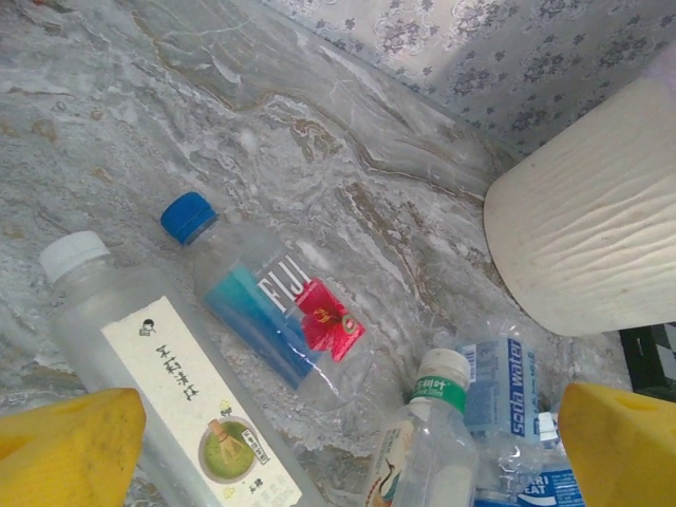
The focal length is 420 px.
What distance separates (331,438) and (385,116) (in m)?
0.34

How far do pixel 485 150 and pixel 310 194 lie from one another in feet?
1.00

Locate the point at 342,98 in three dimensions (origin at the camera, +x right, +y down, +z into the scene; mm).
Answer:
(0, -163, 433)

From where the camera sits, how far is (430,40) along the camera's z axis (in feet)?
1.58

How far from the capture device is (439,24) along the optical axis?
465 mm

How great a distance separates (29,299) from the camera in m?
0.23

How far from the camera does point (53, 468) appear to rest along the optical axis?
0.07 m

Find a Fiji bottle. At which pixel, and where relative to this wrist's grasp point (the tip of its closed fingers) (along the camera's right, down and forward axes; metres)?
(280,318), offset (-0.038, 0.003, 0.153)

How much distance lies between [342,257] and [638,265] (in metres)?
0.26

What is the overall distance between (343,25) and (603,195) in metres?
0.33

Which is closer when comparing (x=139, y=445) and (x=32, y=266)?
(x=139, y=445)

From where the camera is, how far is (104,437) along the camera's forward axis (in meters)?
0.08

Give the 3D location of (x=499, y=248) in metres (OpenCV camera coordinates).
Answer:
(0.173, -0.006, 0.459)

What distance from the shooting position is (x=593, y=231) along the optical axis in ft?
1.22

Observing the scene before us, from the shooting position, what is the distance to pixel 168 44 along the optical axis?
1.114ft

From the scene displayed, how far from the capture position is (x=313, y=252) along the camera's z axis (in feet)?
1.11

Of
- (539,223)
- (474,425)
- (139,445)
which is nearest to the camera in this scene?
(139,445)

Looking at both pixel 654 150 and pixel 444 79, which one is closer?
pixel 654 150
